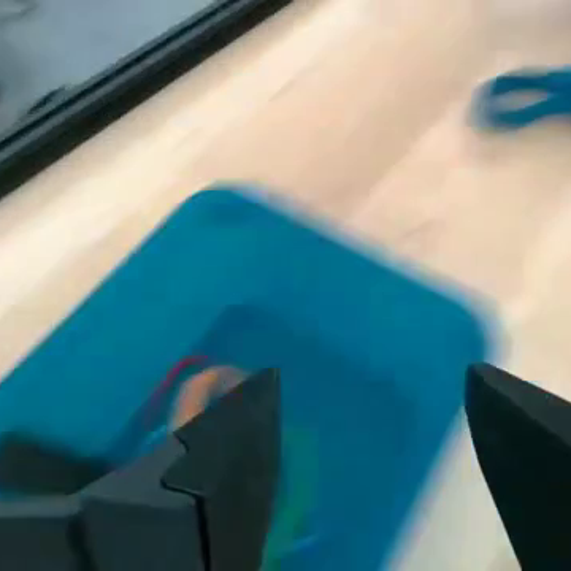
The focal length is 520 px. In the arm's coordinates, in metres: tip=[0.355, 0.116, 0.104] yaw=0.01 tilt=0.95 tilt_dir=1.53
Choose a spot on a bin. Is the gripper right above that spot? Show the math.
Bin: pixel (286, 318)
Where the gripper would land: (332, 497)
Gap right in the picture ~ -0.020 m
Gap up in the picture ~ 0.079 m
Picture right, in the arm's axes = (cos(yaw), sin(yaw)) = (cos(0.01), sin(0.01)) = (1.000, 0.010)
Picture up, in the arm's axes = (-sin(yaw), cos(yaw)) = (-0.010, 1.000)
Move = gap right * picture right + gap up * picture up = -0.020 * (1.000, 0.010) + 0.079 * (-0.010, 1.000) = (-0.021, 0.079) m
Goal = tip + move = (0.355, 0.116) + (-0.021, 0.079) = (0.334, 0.195) m
Distance to move = sqrt((-0.021)**2 + 0.079**2) = 0.082 m
Lined up (within 0.02 m)? 0.082 >= 0.02, so no
